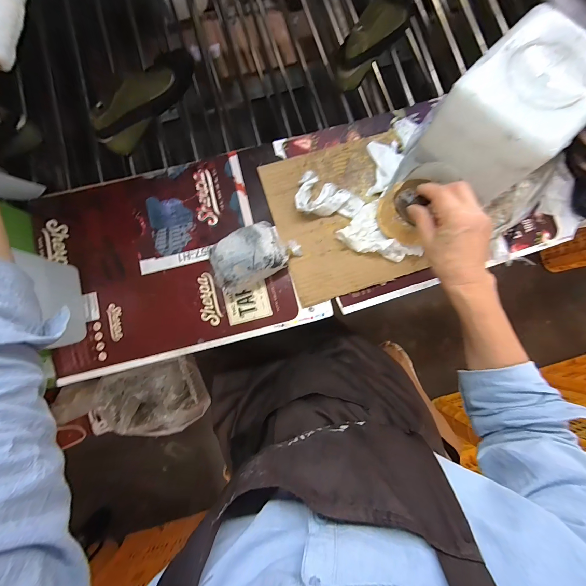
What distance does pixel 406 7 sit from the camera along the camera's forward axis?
53.6 centimetres

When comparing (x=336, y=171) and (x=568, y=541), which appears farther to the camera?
(x=336, y=171)

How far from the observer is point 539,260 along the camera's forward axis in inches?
52.79

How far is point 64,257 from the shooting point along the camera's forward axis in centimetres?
46.6

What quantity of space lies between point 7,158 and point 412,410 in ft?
2.749

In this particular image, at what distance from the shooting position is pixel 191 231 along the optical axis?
0.468 metres

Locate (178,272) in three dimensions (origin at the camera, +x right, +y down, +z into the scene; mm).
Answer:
(-198, -36, 460)

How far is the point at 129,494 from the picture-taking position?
1.153 metres

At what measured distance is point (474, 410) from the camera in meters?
0.326

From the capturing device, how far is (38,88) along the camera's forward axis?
0.540 m

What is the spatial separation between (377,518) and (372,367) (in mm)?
316

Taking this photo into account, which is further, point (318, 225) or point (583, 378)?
point (583, 378)

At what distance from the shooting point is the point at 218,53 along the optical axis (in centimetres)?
92.1

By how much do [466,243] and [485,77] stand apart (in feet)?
0.602

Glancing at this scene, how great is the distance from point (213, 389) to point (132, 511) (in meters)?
1.066

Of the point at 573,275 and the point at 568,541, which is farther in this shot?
the point at 573,275

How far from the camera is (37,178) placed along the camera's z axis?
22.18 inches

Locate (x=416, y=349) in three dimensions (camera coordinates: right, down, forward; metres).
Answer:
(0.576, 0.261, 1.235)

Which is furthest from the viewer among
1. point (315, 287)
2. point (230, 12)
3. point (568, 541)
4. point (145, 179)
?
point (230, 12)

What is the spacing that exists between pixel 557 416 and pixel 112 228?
0.661 meters

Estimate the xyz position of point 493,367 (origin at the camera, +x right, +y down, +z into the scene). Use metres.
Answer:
(0.233, 0.086, 0.308)

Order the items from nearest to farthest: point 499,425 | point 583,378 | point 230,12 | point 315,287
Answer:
point 499,425 < point 315,287 < point 230,12 < point 583,378

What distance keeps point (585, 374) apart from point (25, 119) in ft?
6.207
